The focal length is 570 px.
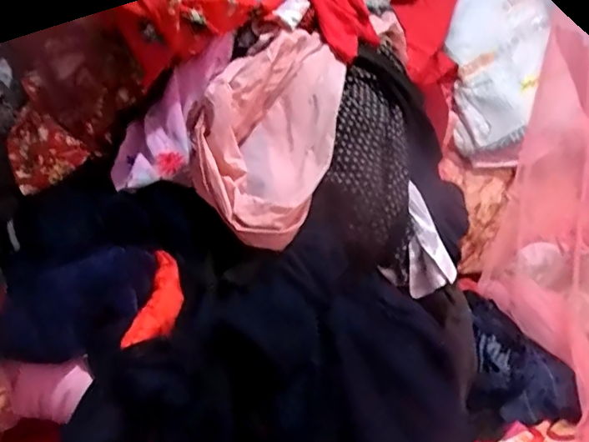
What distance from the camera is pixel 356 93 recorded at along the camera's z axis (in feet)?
2.768

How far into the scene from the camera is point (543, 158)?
1.454 m

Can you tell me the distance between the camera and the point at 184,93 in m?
0.825

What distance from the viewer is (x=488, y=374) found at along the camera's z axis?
0.934 metres

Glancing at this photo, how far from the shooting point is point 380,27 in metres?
1.101

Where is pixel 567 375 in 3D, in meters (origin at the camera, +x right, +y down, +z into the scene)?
(0.446, 0.253, 0.926)

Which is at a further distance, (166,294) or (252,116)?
(252,116)

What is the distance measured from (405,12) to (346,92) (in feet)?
2.788

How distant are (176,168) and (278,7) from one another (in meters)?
0.317

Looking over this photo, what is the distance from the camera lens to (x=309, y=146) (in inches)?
32.08

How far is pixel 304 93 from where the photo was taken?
31.83 inches

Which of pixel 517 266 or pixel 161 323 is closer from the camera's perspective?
pixel 161 323

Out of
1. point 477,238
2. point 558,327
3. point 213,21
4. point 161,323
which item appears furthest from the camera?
point 477,238

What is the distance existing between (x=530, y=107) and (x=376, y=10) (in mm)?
579

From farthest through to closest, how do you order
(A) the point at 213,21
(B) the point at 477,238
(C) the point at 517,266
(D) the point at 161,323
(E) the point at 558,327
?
(B) the point at 477,238 → (C) the point at 517,266 → (E) the point at 558,327 → (A) the point at 213,21 → (D) the point at 161,323

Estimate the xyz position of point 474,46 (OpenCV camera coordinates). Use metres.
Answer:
(0.513, -0.499, 1.618)

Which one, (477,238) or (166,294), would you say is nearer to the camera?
(166,294)

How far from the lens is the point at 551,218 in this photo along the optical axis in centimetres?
151.3

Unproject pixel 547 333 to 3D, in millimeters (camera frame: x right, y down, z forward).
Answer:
(436, 193, 976)

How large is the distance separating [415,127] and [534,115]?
2.123 feet

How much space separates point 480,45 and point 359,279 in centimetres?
110.1

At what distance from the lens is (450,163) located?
152.6 centimetres

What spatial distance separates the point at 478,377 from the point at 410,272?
235 mm
